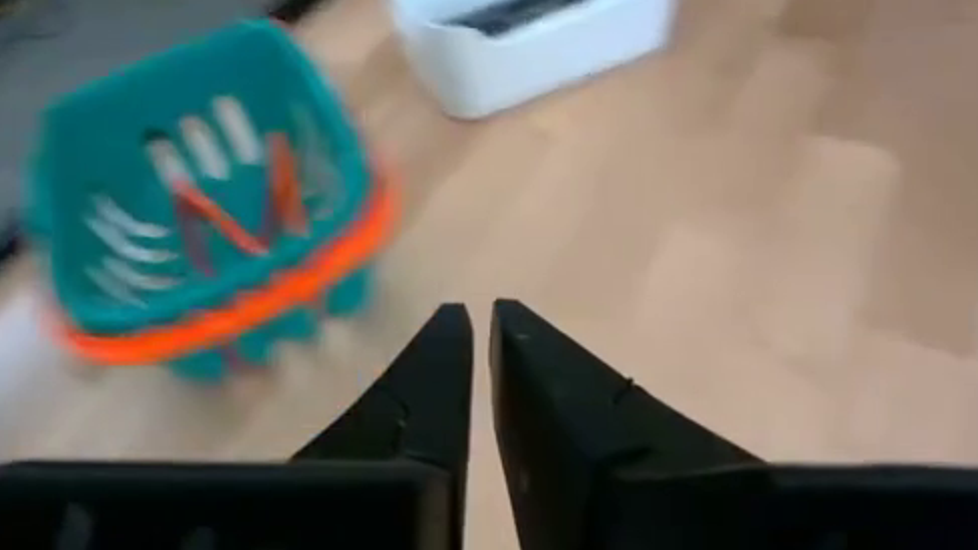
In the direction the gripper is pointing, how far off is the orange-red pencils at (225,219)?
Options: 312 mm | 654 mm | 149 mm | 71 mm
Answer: 312 mm
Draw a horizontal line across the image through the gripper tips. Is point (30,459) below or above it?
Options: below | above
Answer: below
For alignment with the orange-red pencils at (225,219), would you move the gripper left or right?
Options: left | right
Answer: left
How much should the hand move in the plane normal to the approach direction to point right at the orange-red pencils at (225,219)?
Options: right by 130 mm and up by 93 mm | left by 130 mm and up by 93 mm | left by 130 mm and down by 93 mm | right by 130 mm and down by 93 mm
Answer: left by 130 mm and down by 93 mm
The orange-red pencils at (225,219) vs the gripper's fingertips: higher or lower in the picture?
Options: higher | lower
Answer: higher
